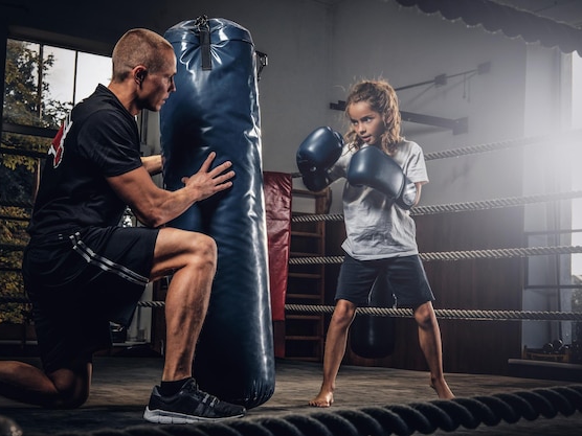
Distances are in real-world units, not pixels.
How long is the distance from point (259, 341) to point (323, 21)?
5.30 m

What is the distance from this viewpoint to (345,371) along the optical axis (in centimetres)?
368

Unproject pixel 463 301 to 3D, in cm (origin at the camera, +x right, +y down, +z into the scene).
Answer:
(118, 58, 521)

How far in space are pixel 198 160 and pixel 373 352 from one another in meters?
1.04

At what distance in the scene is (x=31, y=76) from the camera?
543 cm

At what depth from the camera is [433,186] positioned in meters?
5.51

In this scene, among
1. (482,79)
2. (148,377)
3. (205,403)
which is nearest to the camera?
(205,403)

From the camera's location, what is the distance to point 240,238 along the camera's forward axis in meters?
1.82

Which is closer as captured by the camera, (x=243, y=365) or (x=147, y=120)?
(x=243, y=365)

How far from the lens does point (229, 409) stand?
1.70 meters

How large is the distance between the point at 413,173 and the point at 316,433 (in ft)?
4.94

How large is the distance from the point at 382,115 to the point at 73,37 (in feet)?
11.0

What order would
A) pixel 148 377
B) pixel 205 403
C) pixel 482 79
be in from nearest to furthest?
pixel 205 403 < pixel 148 377 < pixel 482 79

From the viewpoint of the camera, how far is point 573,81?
4.91 m

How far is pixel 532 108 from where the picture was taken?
4.93 metres

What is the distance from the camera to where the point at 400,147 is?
2.57 meters

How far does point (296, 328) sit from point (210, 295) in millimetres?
4477

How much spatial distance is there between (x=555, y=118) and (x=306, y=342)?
265cm

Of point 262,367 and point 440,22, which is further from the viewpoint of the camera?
point 440,22

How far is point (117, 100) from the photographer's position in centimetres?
183

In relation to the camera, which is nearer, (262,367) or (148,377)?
(262,367)

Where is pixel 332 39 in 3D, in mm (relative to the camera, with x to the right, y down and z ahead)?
(366, -1584, 6695)

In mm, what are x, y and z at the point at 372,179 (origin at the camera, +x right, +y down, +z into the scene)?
(250, -119, 2335)
